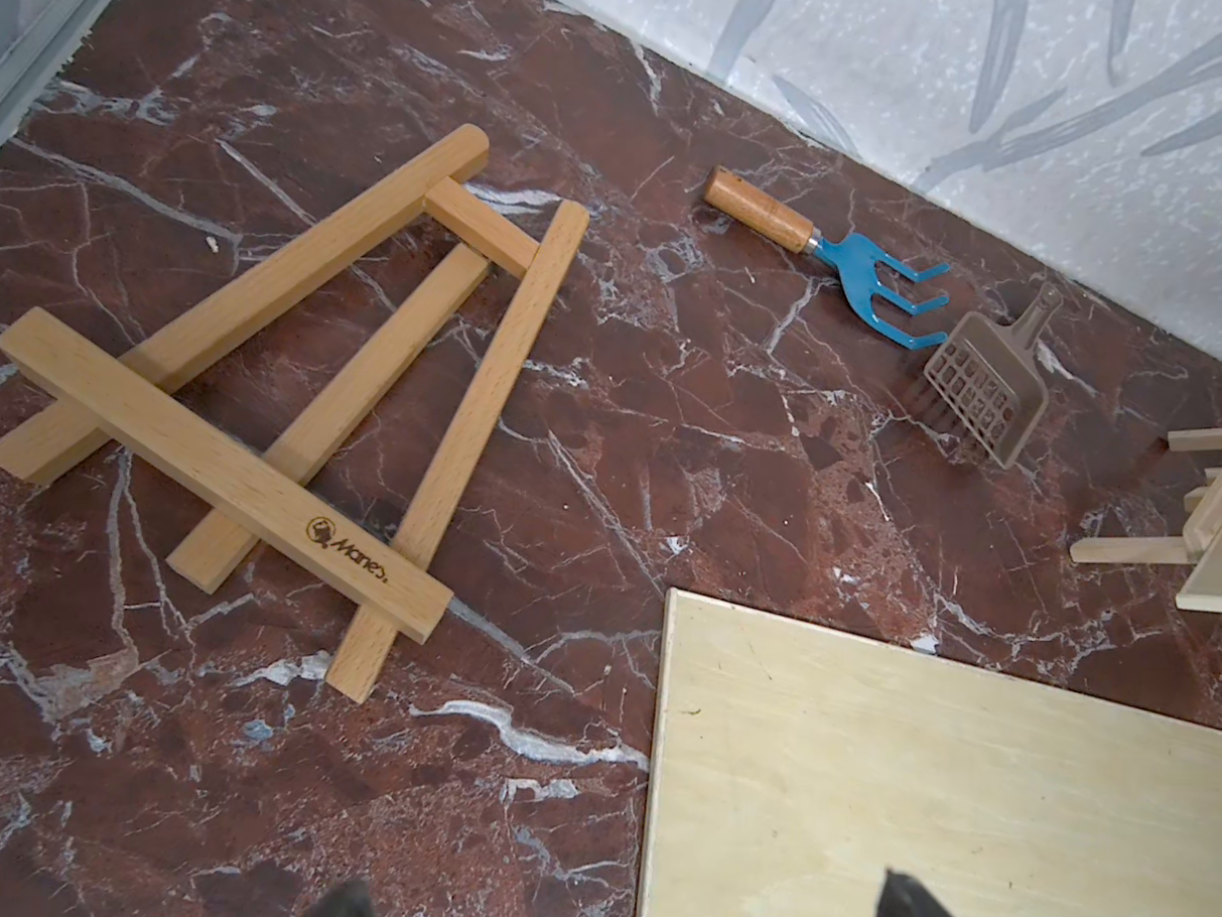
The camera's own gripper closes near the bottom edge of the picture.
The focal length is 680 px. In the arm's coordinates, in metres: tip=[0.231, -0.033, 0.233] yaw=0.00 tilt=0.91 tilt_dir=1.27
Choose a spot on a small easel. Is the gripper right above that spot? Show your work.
Small easel: at (113, 392)
Where the gripper would land: (437, 851)
Error right in the picture: about -0.142 m
Error up in the picture: about 0.156 m
Picture right, in the arm's axes = (cos(yaw), sin(yaw)) = (cos(0.00), sin(0.00)) = (1.000, 0.000)
Picture up, in the arm's axes = (-sin(yaw), cos(yaw)) = (0.000, 1.000)
Move = error right * picture right + error up * picture up = -0.142 * (1.000, 0.000) + 0.156 * (0.000, 1.000) = (-0.142, 0.156) m
Target = tip + move = (0.231, -0.033) + (-0.142, 0.156) = (0.089, 0.123) m
Length of the move = sqrt((-0.142)^2 + 0.156^2) = 0.211 m
Lined up (within 0.02 m)? 0.211 >= 0.02, so no
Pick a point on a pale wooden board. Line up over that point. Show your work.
Pale wooden board: at (844, 757)
Where the gripper would land: (437, 851)
Error right in the picture: about 0.212 m
Error up in the picture: about 0.040 m
Picture right, in the arm's axes = (cos(yaw), sin(yaw)) = (cos(0.00), sin(0.00)) = (1.000, 0.000)
Picture up, in the arm's axes = (-sin(yaw), cos(yaw)) = (0.000, 1.000)
Move = error right * picture right + error up * picture up = 0.212 * (1.000, 0.000) + 0.040 * (0.000, 1.000) = (0.212, 0.040) m
Target = tip + move = (0.231, -0.033) + (0.212, 0.040) = (0.443, 0.007) m
Length of the move = sqrt(0.212^2 + 0.040^2) = 0.216 m
Lined up before moving (within 0.02 m)? 0.216 >= 0.02, so no
